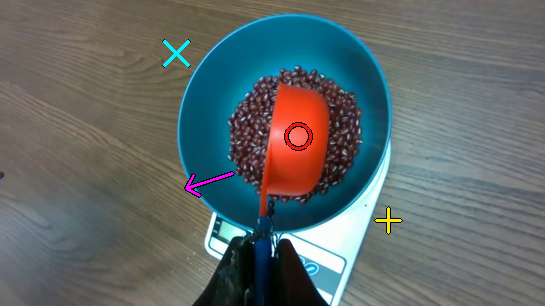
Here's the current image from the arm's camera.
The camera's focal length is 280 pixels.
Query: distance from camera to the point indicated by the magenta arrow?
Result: 34.3cm.
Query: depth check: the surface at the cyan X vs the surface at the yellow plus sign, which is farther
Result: The surface at the cyan X.
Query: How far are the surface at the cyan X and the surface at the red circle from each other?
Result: 30.0cm.
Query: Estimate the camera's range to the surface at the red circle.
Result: 14.4cm.
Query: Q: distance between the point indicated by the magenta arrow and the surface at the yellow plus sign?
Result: 23.3cm.
